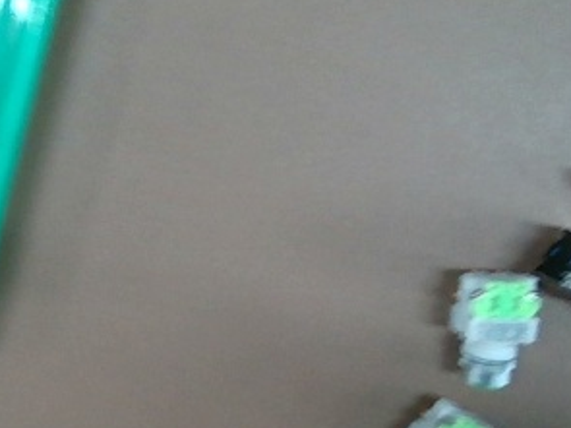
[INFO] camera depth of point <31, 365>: 41.4 cm.
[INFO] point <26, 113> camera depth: 36.8 cm.
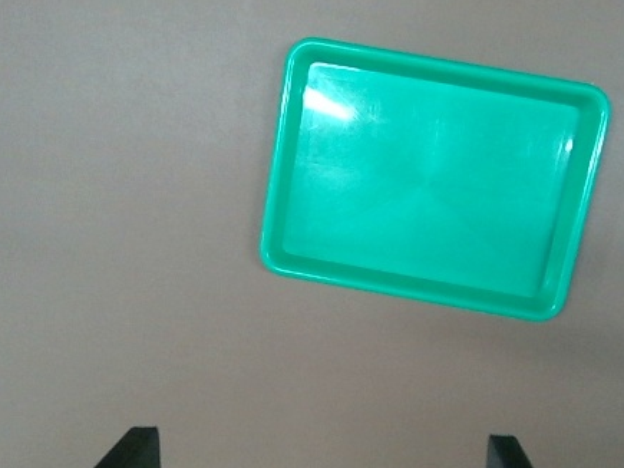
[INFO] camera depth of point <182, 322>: 66.5 cm.
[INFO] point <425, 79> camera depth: 58.6 cm.
